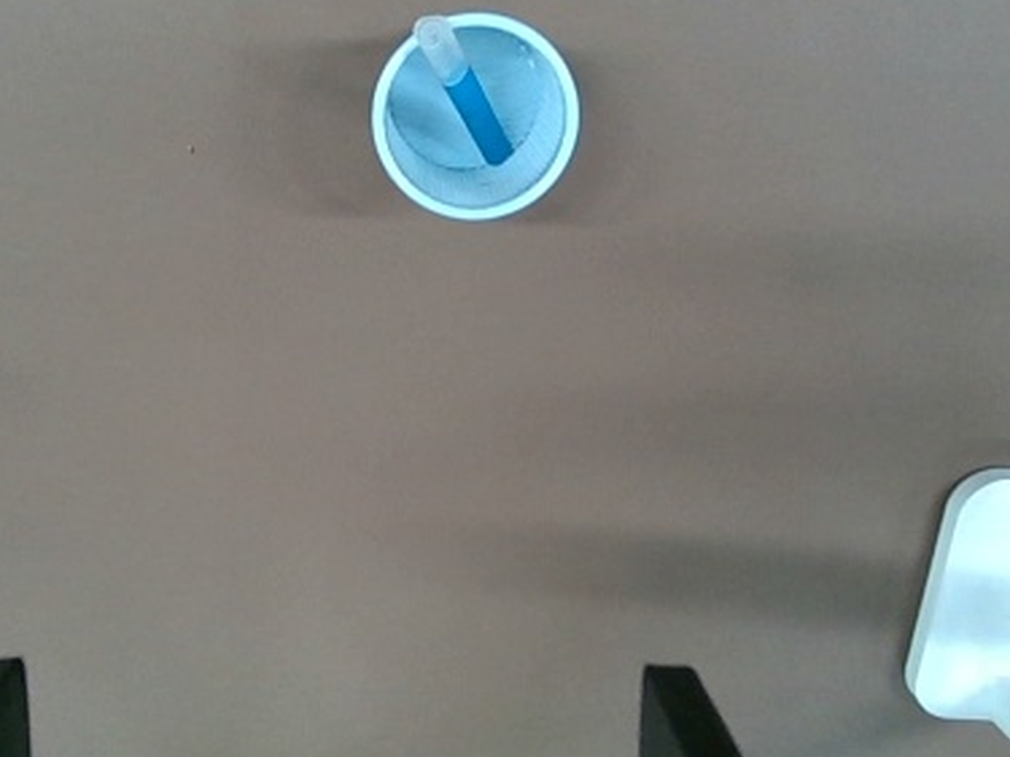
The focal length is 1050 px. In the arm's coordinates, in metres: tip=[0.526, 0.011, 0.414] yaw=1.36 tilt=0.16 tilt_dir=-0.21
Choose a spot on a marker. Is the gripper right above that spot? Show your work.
Marker: at (461, 101)
Going straight down, the gripper lands at: (384, 210)
Gap right in the picture ≈ 0.038 m
Gap up in the picture ≈ 0.063 m
Picture right, in the arm's axes = (cos(yaw), sin(yaw)) = (cos(1.36), sin(1.36)) = (0.209, 0.978)
Picture up, in the arm's axes = (-sin(yaw), cos(yaw)) = (-0.978, 0.209)
Move = gap right × picture right + gap up × picture up = 0.038 × (0.209, 0.978) + 0.063 × (-0.978, 0.209) = (-0.054, 0.050) m
Goal = tip + move = (0.526, 0.011) + (-0.054, 0.050) = (0.472, 0.061) m
Distance to move = √((-0.054)² + 0.050²) = 0.074 m
Lined up (within 0.02 m)? 0.074 ≥ 0.02, so no
